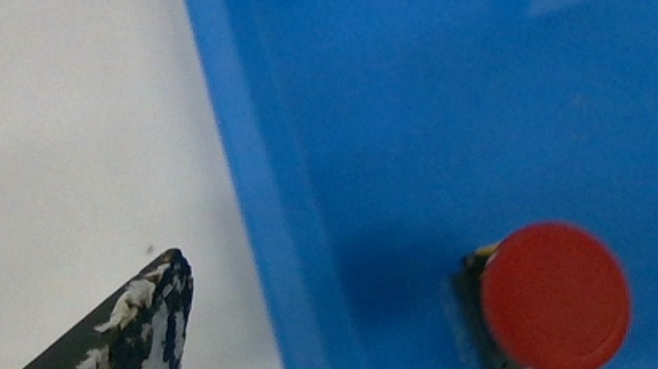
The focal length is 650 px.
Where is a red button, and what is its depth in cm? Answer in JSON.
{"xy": [556, 297], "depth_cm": 16.6}
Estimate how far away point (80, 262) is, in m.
0.23
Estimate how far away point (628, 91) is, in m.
0.28
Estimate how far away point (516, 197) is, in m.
0.25
